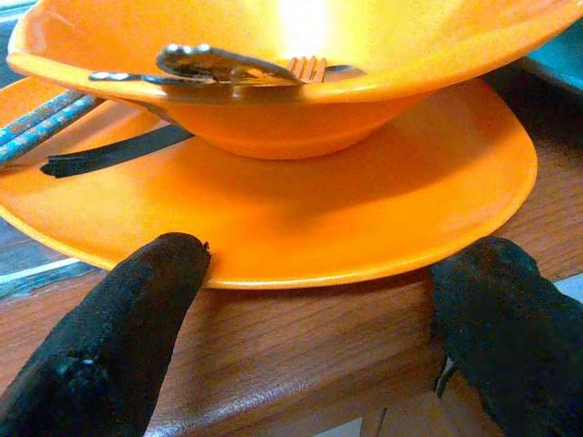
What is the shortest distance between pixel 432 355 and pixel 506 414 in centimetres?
3.1

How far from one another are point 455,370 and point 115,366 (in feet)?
0.279

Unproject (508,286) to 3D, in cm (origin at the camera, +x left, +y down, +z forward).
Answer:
(-4.4, 1.4, 7.3)

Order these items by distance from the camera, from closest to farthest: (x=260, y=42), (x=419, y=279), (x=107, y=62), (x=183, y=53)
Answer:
(x=183, y=53), (x=419, y=279), (x=107, y=62), (x=260, y=42)

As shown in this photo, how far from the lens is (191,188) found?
0.139m

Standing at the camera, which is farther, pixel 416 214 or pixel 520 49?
pixel 416 214

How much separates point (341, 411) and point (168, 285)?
0.199 ft

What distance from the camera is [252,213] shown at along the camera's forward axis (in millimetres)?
126

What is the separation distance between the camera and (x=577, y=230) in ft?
0.377

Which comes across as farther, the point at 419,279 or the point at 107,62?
the point at 107,62

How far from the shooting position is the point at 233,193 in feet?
0.442

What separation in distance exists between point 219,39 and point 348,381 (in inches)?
6.66

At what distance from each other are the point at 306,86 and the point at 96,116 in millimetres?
144

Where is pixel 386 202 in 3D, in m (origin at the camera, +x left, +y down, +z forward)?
(-0.032, -0.004, 0.122)

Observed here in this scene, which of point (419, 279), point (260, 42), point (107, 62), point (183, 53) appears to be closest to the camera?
point (183, 53)

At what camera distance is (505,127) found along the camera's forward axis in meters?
0.135

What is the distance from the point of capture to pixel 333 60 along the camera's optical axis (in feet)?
0.625

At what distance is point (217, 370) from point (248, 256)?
3.3cm

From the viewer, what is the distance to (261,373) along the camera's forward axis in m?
0.097

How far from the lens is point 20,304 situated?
0.116 m

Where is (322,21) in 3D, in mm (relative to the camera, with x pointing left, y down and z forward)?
(-17, -103, 194)

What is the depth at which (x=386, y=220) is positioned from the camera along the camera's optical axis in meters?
0.115
